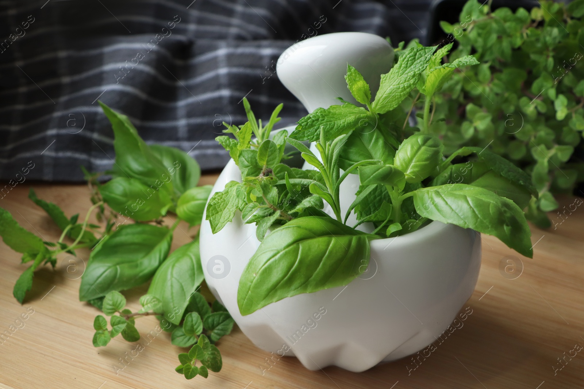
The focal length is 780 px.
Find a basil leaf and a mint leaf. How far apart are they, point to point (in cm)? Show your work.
Basil leaf: at (301, 262), depth ≈ 24.0 cm
Mint leaf: at (333, 122), depth ≈ 26.9 cm
Gap across the image ≈ 4.7 cm
Depth gap = 26.9 - 24.0 = 2.9 cm
Straight-line distance = √(gap across the image² + depth gap²) = √(4.7² + 2.9²) = 5.5 cm
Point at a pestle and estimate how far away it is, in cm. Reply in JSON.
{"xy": [330, 66], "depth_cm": 28.6}
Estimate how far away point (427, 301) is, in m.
0.255
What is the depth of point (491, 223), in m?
0.237
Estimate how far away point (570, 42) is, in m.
0.356
